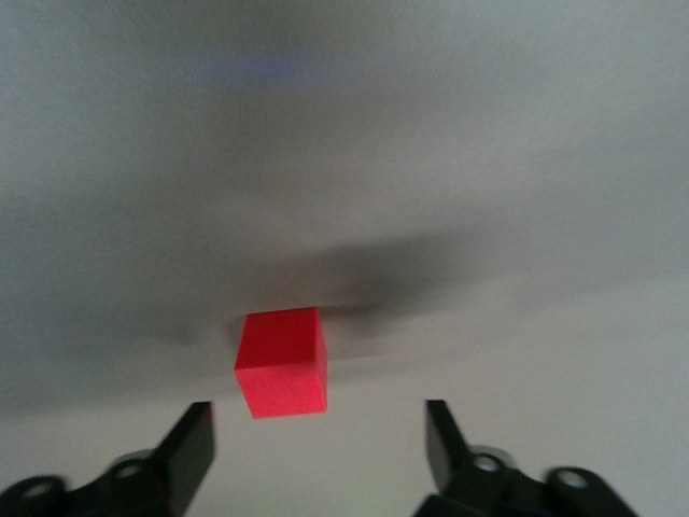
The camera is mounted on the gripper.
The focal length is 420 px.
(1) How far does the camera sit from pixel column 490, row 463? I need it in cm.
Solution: 10.6
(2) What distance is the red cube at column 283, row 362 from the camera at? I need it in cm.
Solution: 18.2
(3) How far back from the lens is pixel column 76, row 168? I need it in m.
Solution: 0.160
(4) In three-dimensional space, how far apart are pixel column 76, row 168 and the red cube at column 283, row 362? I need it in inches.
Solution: 4.5
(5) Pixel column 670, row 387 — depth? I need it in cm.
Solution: 25.2
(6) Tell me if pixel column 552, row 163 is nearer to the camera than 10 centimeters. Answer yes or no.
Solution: no
